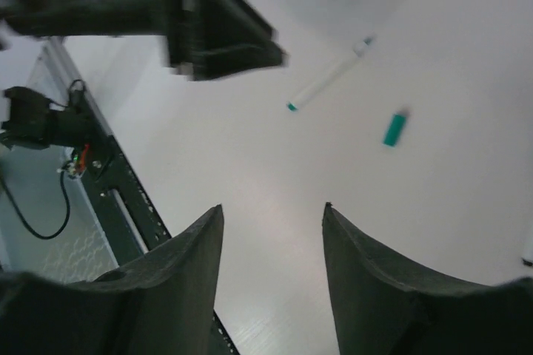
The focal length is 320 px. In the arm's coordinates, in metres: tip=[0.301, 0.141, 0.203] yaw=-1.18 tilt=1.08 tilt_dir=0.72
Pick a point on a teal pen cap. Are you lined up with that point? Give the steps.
Teal pen cap: at (399, 120)
Spot straight below the gripper: (376, 211)
Gap right in the image ≈ 0.026 m
Gap up in the image ≈ 0.087 m
Image right, in the arm's axes = (cos(yaw), sin(yaw)) = (cos(-1.18), sin(-1.18)) = (0.381, -0.925)
Image up, in the arm's axes = (-sin(yaw), cos(yaw)) = (0.925, 0.381)
Move = gap right × image right + gap up × image up = 0.026 × (0.381, -0.925) + 0.087 × (0.925, 0.381) = (0.090, 0.009) m
New position = tip + move = (0.301, 0.141) + (0.090, 0.009) = (0.391, 0.150) m
Length of the move = √(0.090² + 0.009²) = 0.090 m
Lined up (within 0.02 m)? 0.090 ≥ 0.02, so no
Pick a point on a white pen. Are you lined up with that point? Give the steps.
White pen: at (327, 77)
Spot straight below the gripper: (376, 211)
Gap right in the image ≈ -0.049 m
Gap up in the image ≈ 0.147 m
Image right, in the arm's axes = (cos(yaw), sin(yaw)) = (cos(-1.18), sin(-1.18)) = (0.381, -0.925)
Image up, in the arm's axes = (-sin(yaw), cos(yaw)) = (0.925, 0.381)
Move = gap right × image right + gap up × image up = -0.049 × (0.381, -0.925) + 0.147 × (0.925, 0.381) = (0.117, 0.101) m
New position = tip + move = (0.301, 0.141) + (0.117, 0.101) = (0.418, 0.242) m
Length of the move = √(0.117² + 0.101²) = 0.155 m
Lined up (within 0.02 m)? 0.155 ≥ 0.02, so no
